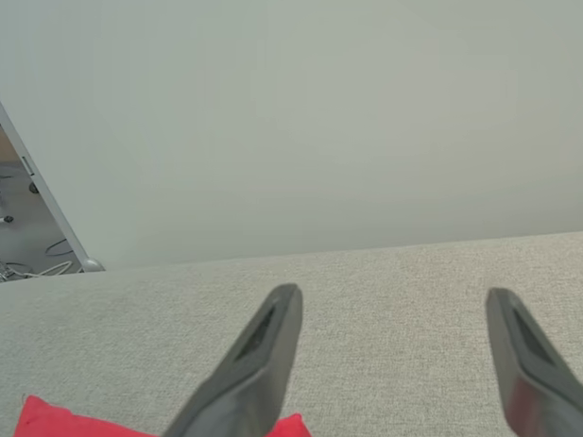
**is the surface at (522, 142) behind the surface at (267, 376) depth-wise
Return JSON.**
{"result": true}

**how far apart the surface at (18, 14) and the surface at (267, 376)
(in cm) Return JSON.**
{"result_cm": 85.1}

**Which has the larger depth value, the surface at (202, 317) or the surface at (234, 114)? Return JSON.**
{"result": "surface at (234, 114)"}

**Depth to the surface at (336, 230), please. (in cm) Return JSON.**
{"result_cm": 72.9}

